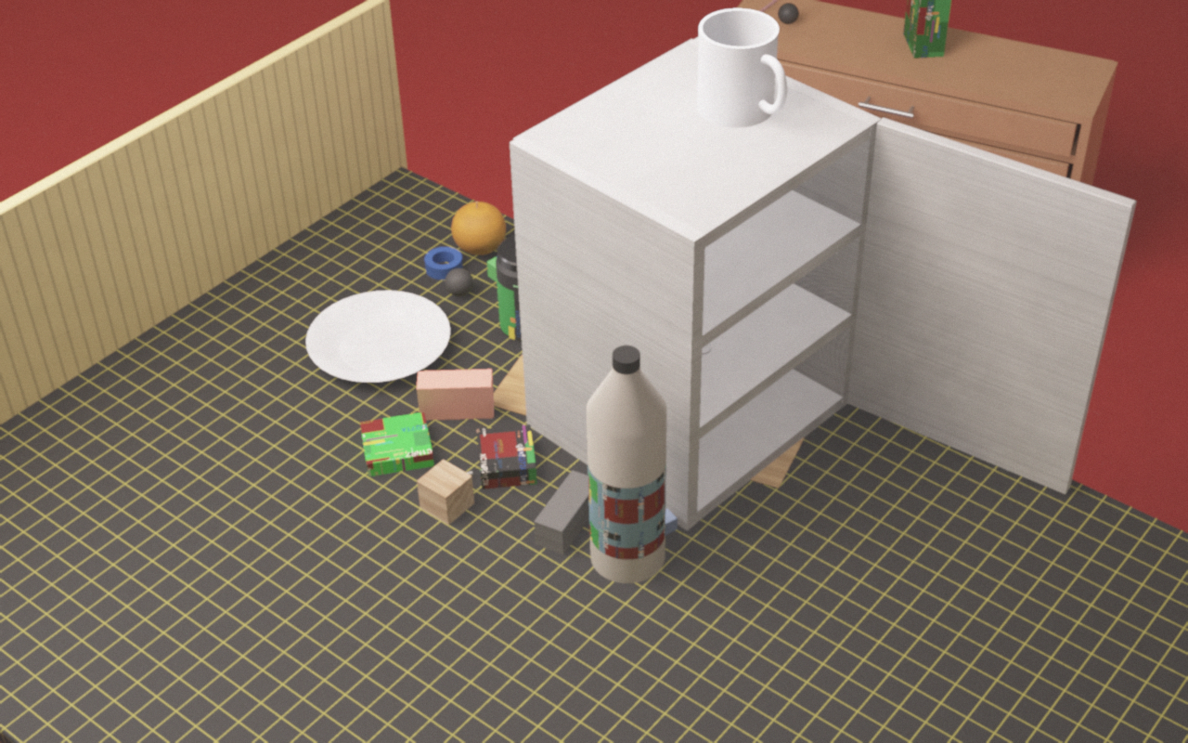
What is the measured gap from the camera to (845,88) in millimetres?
3287

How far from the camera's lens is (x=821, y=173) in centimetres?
198.6

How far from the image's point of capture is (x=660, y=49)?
423.2cm

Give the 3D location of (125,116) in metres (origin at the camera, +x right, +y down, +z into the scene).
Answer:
(-1.128, -0.614, 4.039)

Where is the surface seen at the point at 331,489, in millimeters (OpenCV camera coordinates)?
(-325, 146, 2074)

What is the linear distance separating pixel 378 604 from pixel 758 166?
2.164ft

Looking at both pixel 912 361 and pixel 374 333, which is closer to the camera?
pixel 912 361

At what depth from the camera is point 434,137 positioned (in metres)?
3.94

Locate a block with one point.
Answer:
[563, 514]

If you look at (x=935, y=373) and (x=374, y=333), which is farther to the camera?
(x=374, y=333)

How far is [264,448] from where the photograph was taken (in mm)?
2134

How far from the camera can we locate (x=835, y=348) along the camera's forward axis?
2123 millimetres

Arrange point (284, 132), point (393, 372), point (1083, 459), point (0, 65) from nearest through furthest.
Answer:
point (393, 372)
point (284, 132)
point (1083, 459)
point (0, 65)

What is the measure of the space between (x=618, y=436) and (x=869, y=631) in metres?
0.37

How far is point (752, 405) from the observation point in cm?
215.1

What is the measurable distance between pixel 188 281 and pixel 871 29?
1.62 meters

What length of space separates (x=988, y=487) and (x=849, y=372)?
0.746 ft

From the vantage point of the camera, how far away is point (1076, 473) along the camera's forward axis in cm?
305.1
